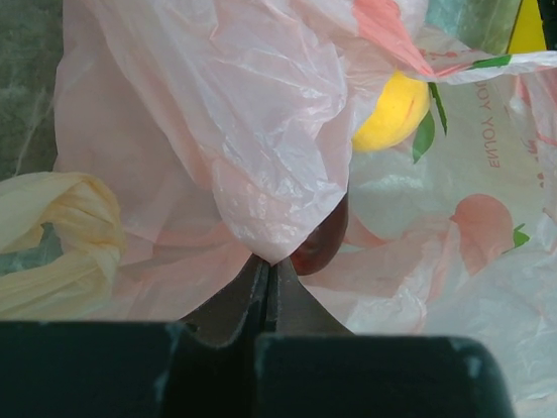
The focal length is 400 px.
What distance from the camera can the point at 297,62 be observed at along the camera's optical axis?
14.4 cm

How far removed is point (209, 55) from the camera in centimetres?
13.4

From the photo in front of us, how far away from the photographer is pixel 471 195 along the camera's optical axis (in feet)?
0.830

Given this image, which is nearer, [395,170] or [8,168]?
[8,168]

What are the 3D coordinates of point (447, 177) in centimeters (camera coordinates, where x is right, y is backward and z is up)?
(11.4, -26.2, 2.1)

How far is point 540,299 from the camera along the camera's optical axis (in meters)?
0.219

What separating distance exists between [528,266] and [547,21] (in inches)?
7.98

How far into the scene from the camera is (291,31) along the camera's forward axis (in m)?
0.145

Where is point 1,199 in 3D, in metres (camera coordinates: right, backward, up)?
(-0.070, -0.101, 0.002)

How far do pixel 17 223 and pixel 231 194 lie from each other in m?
0.058

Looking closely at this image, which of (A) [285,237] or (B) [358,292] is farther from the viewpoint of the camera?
(B) [358,292]

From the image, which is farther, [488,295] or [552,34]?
[552,34]

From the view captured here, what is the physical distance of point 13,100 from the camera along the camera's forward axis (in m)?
0.171

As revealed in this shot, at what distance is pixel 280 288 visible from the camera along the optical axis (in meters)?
0.103

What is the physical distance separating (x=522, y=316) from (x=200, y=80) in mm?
215

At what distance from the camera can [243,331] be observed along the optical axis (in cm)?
7.4

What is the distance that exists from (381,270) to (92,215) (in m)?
0.191
